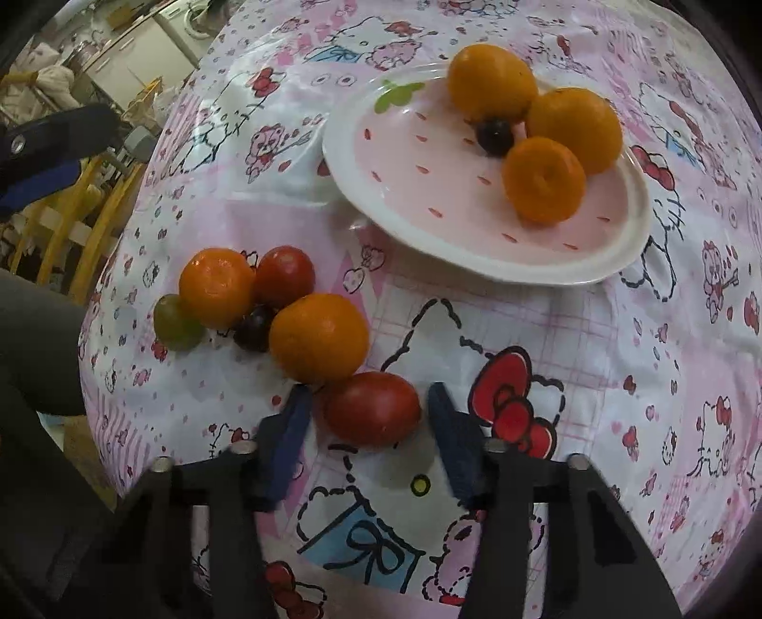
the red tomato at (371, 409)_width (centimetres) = 3.9
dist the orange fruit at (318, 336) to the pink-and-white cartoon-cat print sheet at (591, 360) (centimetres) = 11.9
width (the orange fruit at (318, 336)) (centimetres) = 4.1
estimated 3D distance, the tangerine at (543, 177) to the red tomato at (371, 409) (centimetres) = 12.8
